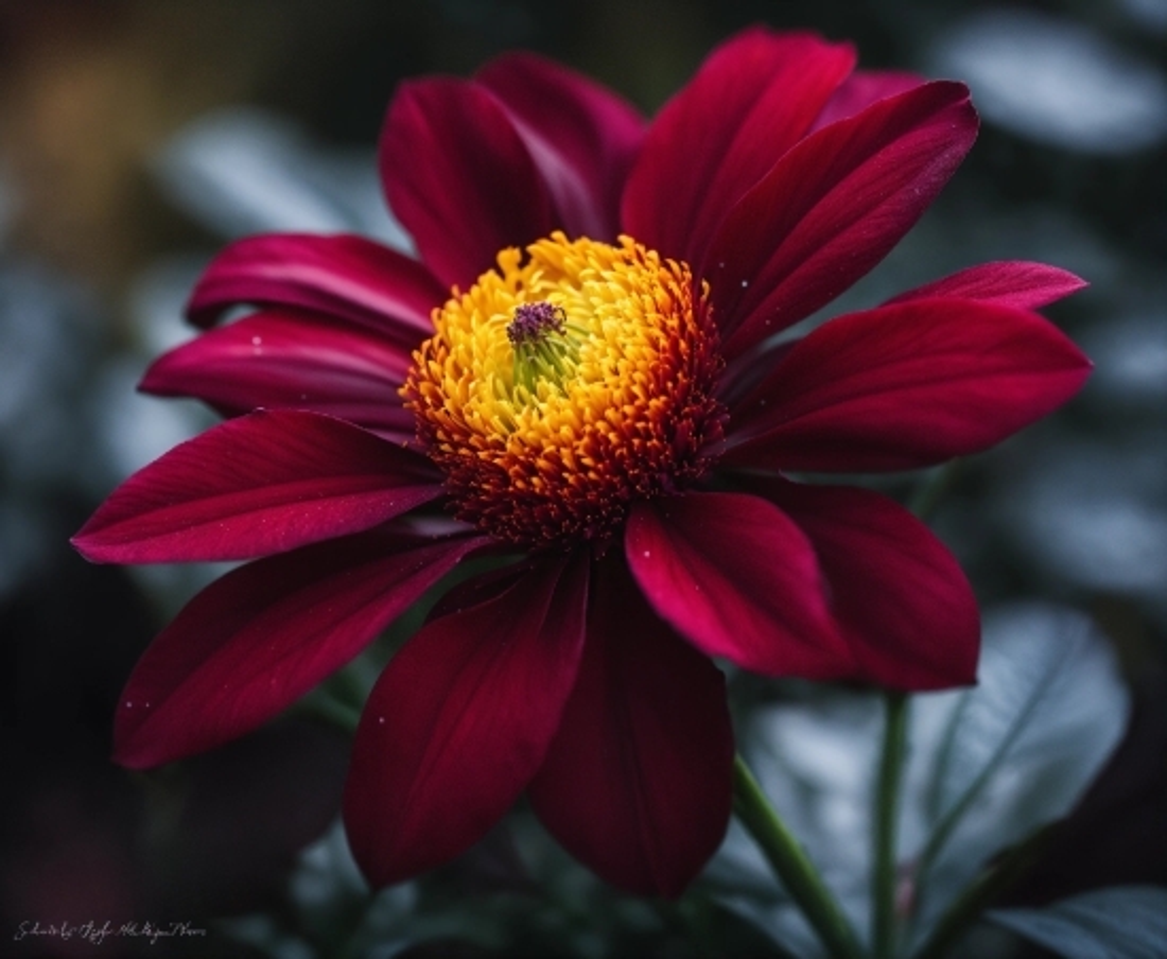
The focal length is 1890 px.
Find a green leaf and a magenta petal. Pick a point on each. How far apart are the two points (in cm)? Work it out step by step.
Green leaf: pixel (1015, 743), depth ≈ 17.2 cm
Magenta petal: pixel (268, 639), depth ≈ 13.5 cm
Offset in the image plane ≈ 6.3 cm
Depth offset = 17.2 - 13.5 = 3.7 cm
Total distance = √(offset in the image plane² + depth offset²) = √(6.3² + 3.7²) = 7.3 cm
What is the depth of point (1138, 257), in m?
0.215
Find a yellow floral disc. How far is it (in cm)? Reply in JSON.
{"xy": [567, 391], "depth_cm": 15.1}
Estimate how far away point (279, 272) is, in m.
0.159
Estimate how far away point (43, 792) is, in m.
0.219
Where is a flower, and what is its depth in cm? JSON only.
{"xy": [584, 444], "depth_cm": 14.5}
